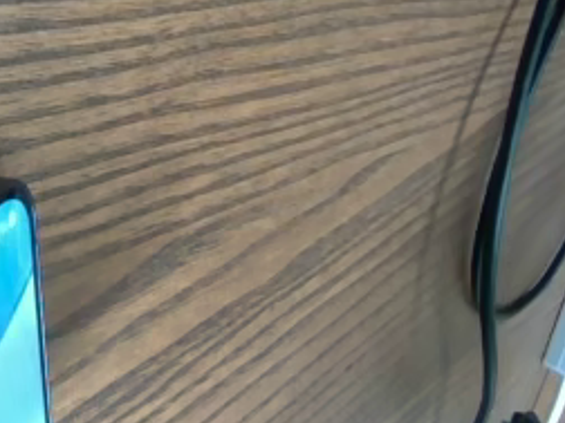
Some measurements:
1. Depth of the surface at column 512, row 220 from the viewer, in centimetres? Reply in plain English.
The surface at column 512, row 220 is at a depth of 31.8 cm.
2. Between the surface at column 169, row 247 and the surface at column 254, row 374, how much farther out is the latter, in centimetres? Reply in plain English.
How much farther the surface at column 254, row 374 is than the surface at column 169, row 247 from the camera: 4.8 cm.
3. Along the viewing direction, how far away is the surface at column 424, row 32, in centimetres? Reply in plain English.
From the lens, the surface at column 424, row 32 is about 19.3 cm away.
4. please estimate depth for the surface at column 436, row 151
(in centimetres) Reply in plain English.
As far as I can tell, the surface at column 436, row 151 is 22.7 cm from the camera.
